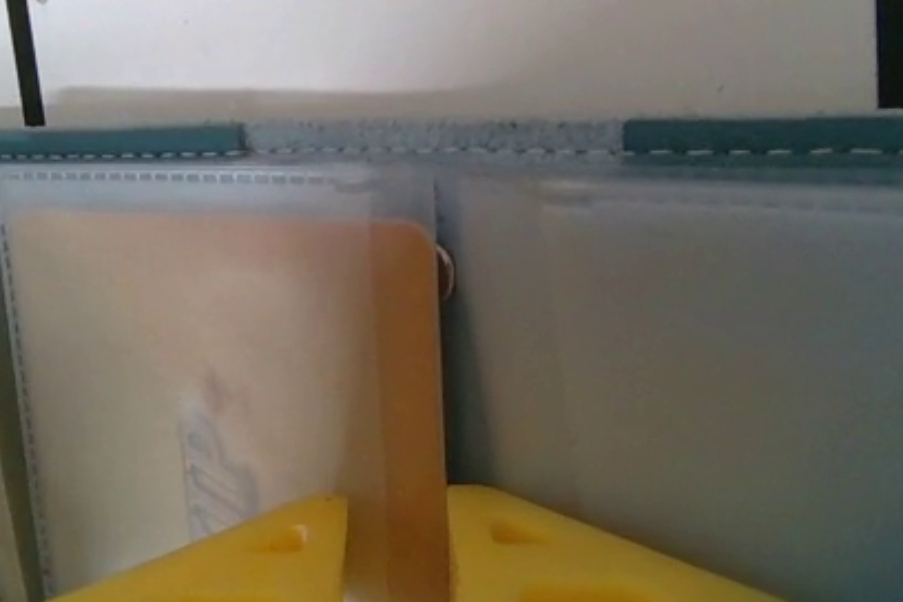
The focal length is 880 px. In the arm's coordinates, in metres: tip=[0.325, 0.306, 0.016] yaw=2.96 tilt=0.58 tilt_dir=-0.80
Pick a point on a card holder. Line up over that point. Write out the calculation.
Card holder: pixel (824, 144)
Going straight down, the gripper lands at: (399, 537)
Error right in the picture: about 0.038 m
Error up in the picture: about 0.043 m
Picture right, in the arm's axes = (cos(yaw), sin(yaw)) = (cos(2.96), sin(2.96)) = (-0.984, 0.181)
Picture up, in the arm's axes = (-sin(yaw), cos(yaw)) = (-0.181, -0.984)
Move = error right * picture right + error up * picture up = 0.038 * (-0.984, 0.181) + 0.043 * (-0.181, -0.984) = (-0.045, -0.035) m
Target = tip + move = (0.325, 0.306) + (-0.045, -0.035) = (0.280, 0.271) m
Length of the move = sqrt((-0.045)^2 + (-0.035)^2) = 0.057 m
Lined up before moving (within 0.02 m)? 0.057 >= 0.02, so no
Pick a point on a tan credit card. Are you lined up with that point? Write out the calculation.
Tan credit card: pixel (204, 361)
Going straight down, the gripper lands at: (399, 537)
Error right in the picture: about -0.020 m
Error up in the picture: about 0.019 m
Picture right, in the arm's axes = (cos(yaw), sin(yaw)) = (cos(2.96), sin(2.96)) = (-0.984, 0.181)
Picture up, in the arm's axes = (-sin(yaw), cos(yaw)) = (-0.181, -0.984)
Move = error right * picture right + error up * picture up = -0.020 * (-0.984, 0.181) + 0.019 * (-0.181, -0.984) = (0.016, -0.022) m
Target = tip + move = (0.325, 0.306) + (0.016, -0.022) = (0.341, 0.284) m
Length of the move = sqrt(0.016^2 + (-0.022)^2) = 0.027 m
Lined up (within 0.02 m)? 0.027 >= 0.02, so no
